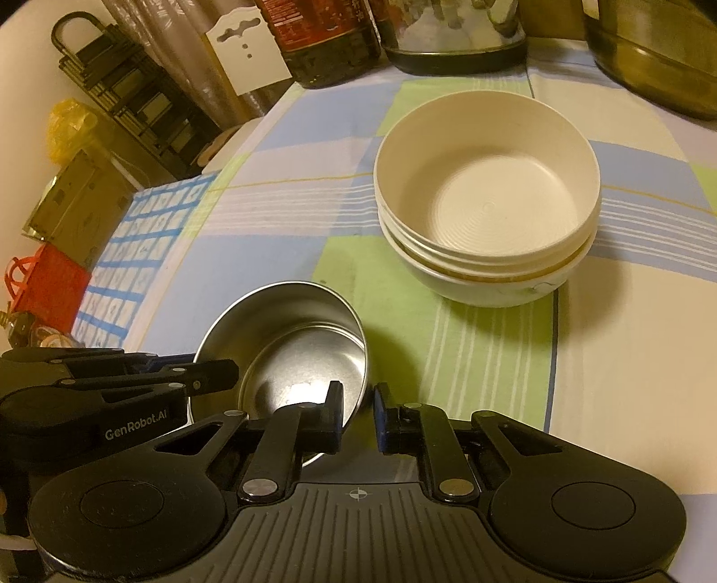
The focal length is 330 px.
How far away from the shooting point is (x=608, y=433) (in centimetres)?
13.4

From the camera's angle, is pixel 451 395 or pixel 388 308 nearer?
pixel 451 395

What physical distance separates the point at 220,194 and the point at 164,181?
1.718m

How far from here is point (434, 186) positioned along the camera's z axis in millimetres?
194

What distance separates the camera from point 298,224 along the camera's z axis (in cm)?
29.3

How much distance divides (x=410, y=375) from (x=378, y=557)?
15.7 cm

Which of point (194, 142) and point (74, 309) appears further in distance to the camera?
point (194, 142)

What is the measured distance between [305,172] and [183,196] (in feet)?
3.096

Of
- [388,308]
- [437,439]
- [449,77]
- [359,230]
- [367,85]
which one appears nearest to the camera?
[437,439]

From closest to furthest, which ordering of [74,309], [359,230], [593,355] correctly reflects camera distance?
1. [593,355]
2. [359,230]
3. [74,309]

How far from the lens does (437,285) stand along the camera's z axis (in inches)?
6.50

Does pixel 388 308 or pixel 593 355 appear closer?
pixel 593 355

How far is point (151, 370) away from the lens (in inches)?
6.54

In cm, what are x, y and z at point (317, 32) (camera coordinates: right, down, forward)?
(-5.6, -39.7, 35.6)

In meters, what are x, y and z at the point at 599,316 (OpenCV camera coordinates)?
(0.148, 0.004, 0.166)

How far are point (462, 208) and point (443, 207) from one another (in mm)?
11

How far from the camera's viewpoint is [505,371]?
0.176 metres

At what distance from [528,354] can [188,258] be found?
1.088 ft

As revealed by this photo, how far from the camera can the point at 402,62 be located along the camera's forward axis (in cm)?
38.3

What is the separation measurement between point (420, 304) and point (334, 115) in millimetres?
309

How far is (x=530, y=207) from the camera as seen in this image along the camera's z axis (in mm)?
176

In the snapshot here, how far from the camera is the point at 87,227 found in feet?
3.507

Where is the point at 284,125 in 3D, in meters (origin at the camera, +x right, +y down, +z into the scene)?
(-0.102, -0.260, 0.416)
